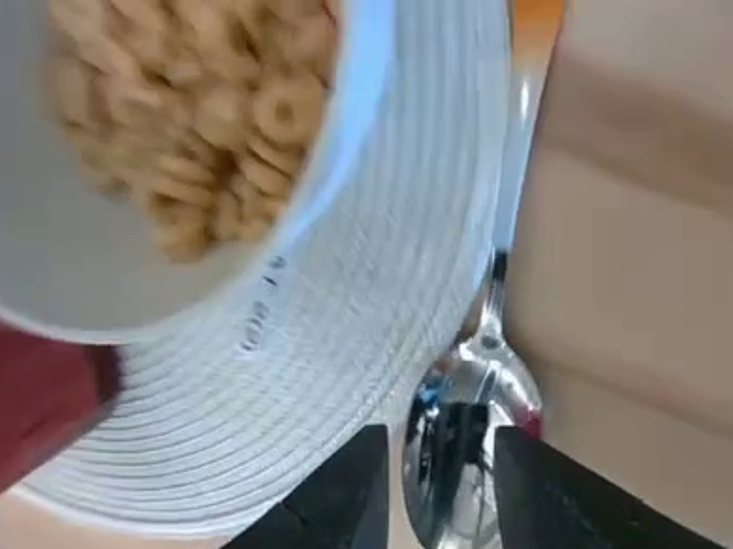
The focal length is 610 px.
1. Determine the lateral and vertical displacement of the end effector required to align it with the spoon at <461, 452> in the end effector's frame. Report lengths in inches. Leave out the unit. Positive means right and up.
(0.4, -1.2)
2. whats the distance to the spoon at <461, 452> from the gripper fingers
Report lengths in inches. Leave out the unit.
2.5
